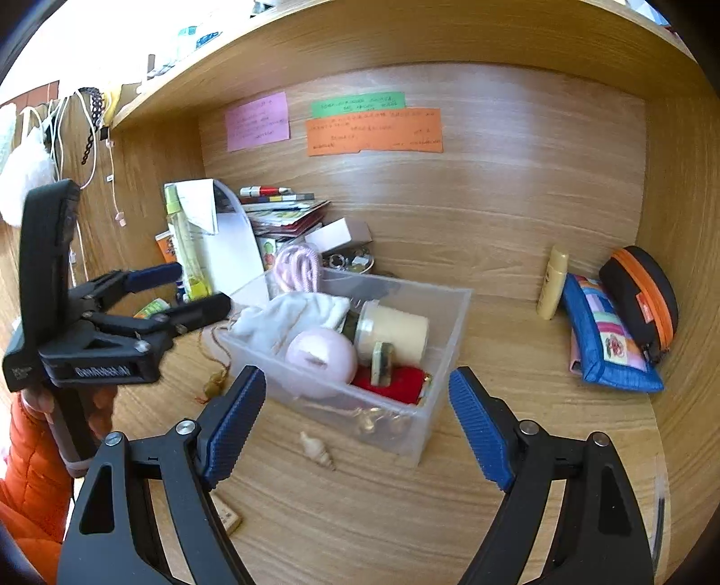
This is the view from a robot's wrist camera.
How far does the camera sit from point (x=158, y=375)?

3.9 inches

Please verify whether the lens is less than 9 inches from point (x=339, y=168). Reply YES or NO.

NO

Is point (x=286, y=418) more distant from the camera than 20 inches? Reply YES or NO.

NO

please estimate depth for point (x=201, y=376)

11.6 inches

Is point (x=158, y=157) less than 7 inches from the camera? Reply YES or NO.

NO

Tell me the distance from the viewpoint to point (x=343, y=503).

6.6 inches

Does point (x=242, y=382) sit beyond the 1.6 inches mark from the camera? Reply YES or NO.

YES

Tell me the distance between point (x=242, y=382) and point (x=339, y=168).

14.9 inches

